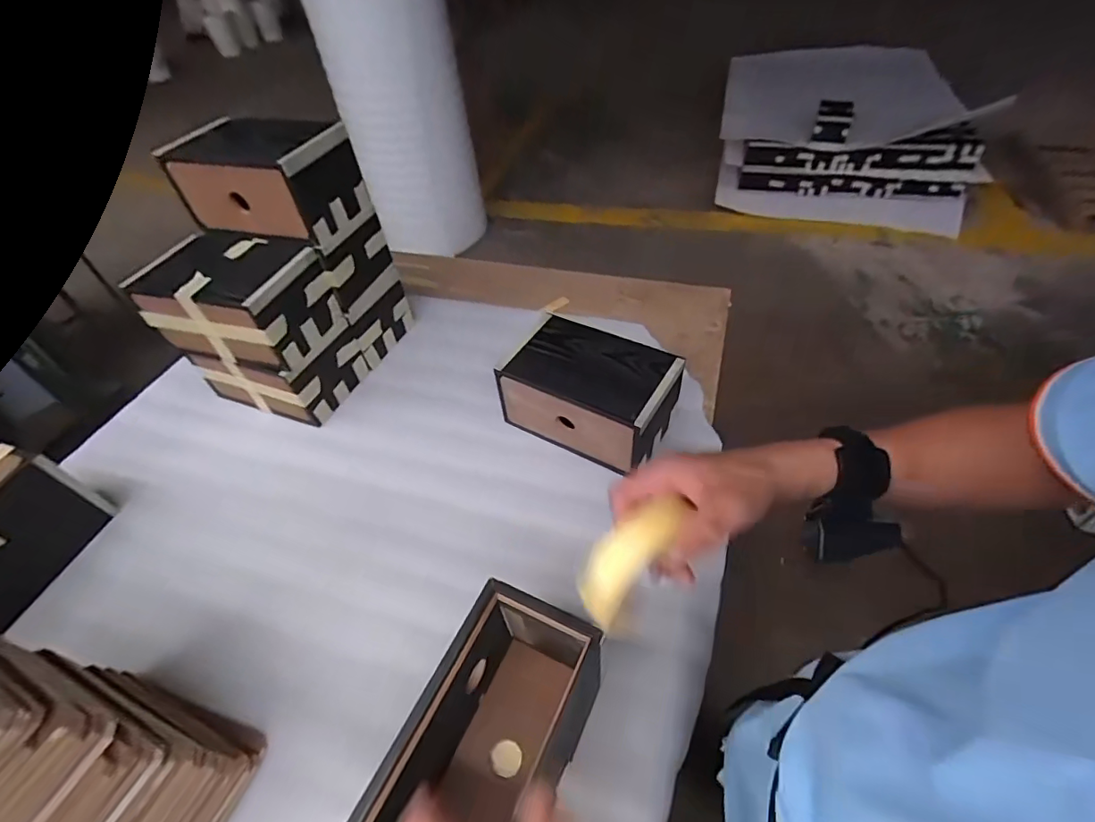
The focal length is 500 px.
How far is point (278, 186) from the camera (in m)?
0.663
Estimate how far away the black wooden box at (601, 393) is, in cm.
69.0
